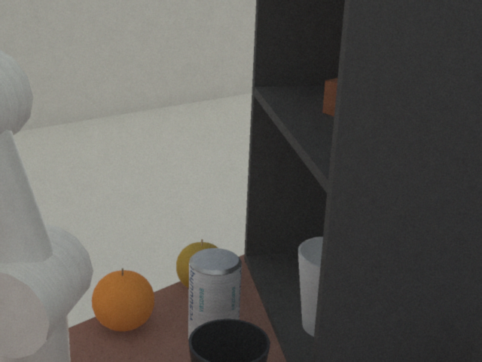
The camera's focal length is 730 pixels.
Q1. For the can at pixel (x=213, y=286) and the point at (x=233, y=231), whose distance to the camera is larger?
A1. the point at (x=233, y=231)

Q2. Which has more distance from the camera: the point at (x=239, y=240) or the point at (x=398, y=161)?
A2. the point at (x=239, y=240)

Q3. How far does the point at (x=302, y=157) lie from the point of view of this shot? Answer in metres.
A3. around 0.824m

